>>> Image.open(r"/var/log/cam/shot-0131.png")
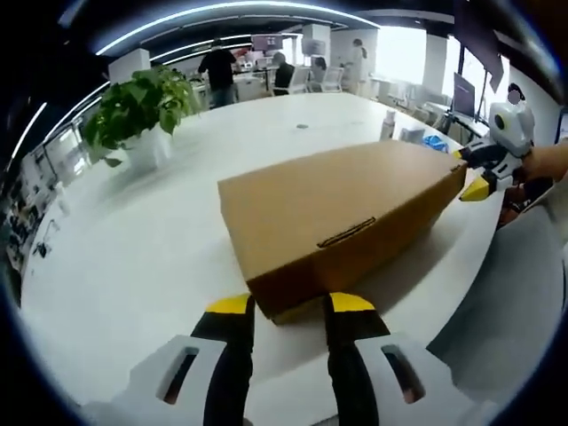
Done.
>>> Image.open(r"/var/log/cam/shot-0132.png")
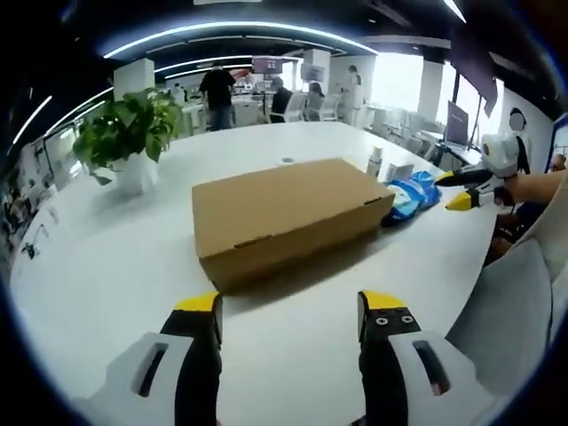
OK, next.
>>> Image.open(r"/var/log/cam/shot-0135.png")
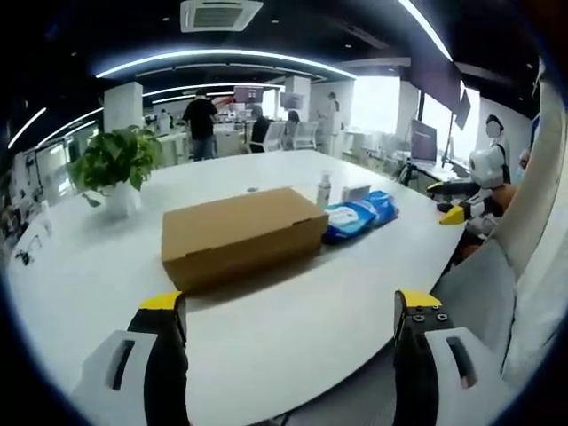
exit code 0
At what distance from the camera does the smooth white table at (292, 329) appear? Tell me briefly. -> That's 23.1 centimetres.
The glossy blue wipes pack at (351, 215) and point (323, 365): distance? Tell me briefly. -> It's about 35.6 centimetres.
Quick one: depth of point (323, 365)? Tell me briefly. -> The depth is 18.1 centimetres.
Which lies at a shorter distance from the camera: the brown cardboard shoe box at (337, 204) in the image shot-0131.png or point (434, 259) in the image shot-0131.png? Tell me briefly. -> The brown cardboard shoe box at (337, 204) in the image shot-0131.png is in front.
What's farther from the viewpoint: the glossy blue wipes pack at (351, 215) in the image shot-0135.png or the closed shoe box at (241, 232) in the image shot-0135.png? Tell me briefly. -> Farther: the glossy blue wipes pack
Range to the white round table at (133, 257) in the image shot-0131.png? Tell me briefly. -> 22.8 centimetres or so.
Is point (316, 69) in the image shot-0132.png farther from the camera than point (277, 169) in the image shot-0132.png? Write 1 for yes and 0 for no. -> 1
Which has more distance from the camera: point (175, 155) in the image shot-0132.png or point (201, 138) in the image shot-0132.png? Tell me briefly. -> Point (201, 138) in the image shot-0132.png, by depth.
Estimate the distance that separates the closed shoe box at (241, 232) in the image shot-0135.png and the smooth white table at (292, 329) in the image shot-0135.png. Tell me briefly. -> About 16.5 centimetres apart.
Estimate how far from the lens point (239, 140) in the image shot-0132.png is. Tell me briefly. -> Approximately 75.8 centimetres.
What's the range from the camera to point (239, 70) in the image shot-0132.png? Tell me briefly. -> 473.8 centimetres.
